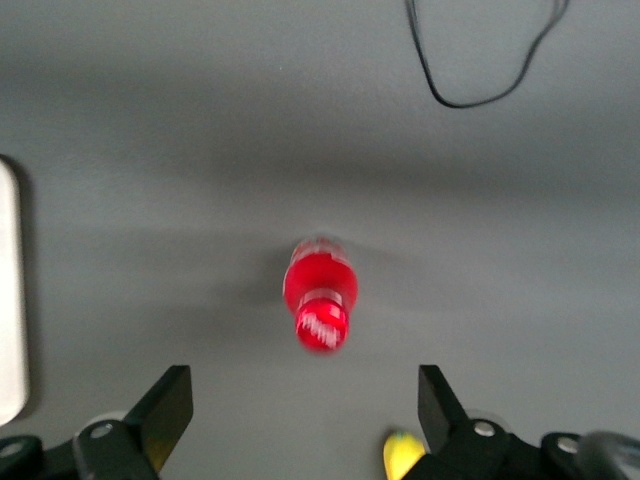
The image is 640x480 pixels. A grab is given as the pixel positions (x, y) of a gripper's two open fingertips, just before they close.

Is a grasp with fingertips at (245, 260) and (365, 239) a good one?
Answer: No

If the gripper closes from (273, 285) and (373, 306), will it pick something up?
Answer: Yes

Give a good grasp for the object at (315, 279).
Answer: [[276, 303], [361, 293]]

